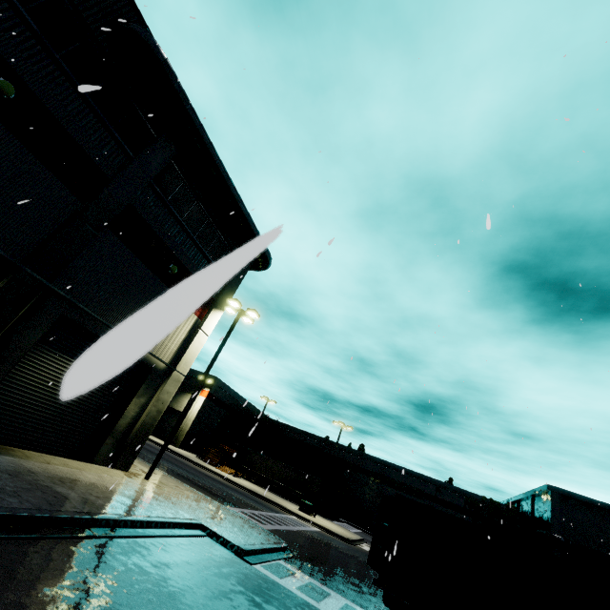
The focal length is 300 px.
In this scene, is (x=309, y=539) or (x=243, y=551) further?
(x=309, y=539)

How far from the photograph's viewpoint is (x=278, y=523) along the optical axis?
67.7 feet

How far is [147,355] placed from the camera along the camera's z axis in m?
14.6

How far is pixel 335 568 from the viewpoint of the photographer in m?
15.1

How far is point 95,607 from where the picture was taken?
500 cm

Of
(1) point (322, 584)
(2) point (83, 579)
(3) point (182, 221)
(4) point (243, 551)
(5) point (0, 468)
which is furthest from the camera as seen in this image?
(3) point (182, 221)

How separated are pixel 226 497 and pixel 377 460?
131 ft

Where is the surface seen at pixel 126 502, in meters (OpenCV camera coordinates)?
(-5.78, 6.40, 9.87)

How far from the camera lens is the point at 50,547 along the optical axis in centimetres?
610

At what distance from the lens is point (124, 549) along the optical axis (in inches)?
291

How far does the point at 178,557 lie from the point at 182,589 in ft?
6.01

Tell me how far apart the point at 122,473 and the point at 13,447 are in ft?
14.3

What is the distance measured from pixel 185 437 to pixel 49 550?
41956 mm

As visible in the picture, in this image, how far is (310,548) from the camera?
17.2 meters

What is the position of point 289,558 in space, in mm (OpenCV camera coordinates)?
(-681, 10961, 13211)

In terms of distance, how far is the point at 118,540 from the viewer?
25.3 ft

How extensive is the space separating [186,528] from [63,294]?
9.30m

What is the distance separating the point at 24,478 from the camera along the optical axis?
8.09 m

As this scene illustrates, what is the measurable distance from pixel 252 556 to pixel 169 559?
4.19 meters

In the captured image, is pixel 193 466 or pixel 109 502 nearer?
pixel 109 502

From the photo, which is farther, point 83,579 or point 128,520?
point 128,520

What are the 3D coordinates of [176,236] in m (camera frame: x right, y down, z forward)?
(-6.33, -3.36, 15.05)

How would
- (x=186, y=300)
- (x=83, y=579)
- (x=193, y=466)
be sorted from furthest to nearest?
(x=193, y=466), (x=83, y=579), (x=186, y=300)
